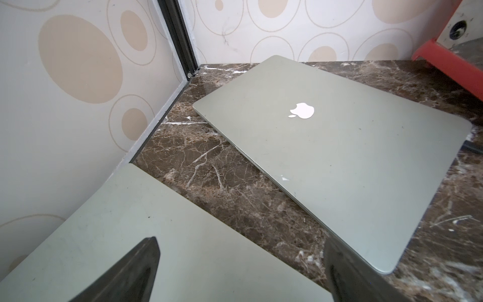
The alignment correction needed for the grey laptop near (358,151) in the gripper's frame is 0.13 metres to the right and 0.00 metres up.
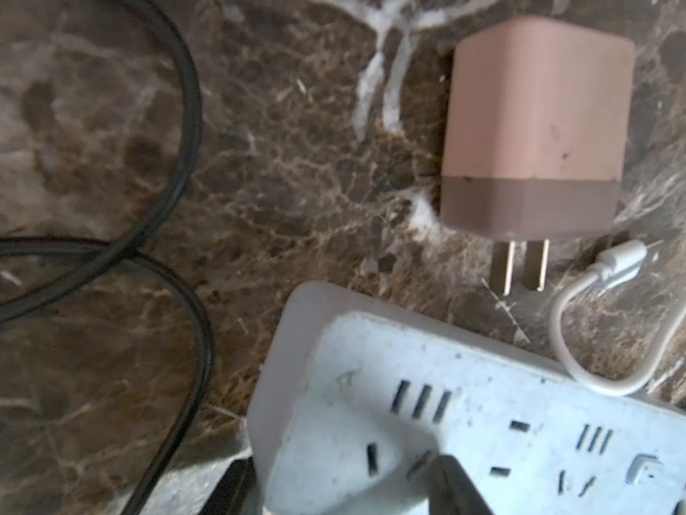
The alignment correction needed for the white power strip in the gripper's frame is 0.01 metres to the right and 0.03 metres up.
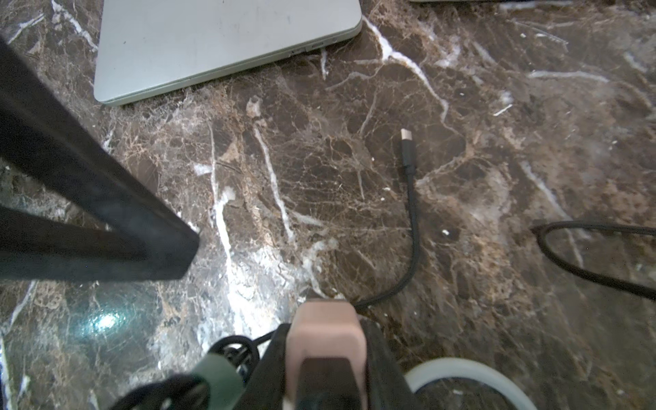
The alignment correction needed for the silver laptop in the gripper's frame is 0.12 metres to the left and 0.11 metres up.
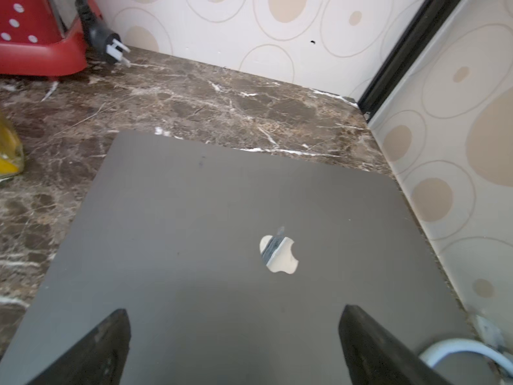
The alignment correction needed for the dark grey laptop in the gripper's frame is 0.00 metres to the left and 0.04 metres down.
